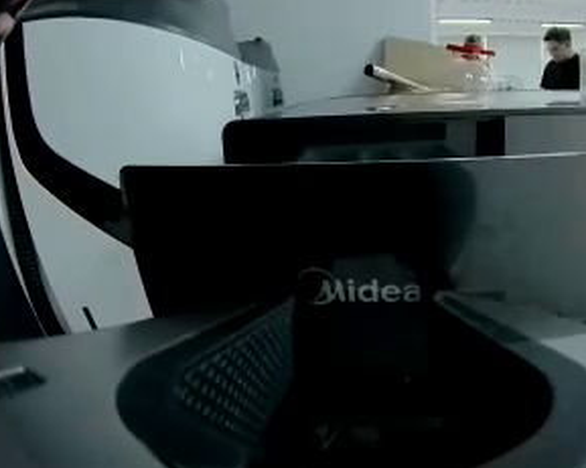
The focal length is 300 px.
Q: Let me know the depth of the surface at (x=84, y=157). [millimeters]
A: 385 millimeters
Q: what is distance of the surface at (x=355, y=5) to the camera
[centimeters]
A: 121.5 centimeters
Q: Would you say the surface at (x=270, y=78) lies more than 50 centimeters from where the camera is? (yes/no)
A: yes
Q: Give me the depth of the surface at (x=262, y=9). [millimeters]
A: 1294 millimeters
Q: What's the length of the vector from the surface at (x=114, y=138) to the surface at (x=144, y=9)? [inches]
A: 7.3 inches
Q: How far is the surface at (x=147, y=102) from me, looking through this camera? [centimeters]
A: 38.4 centimeters
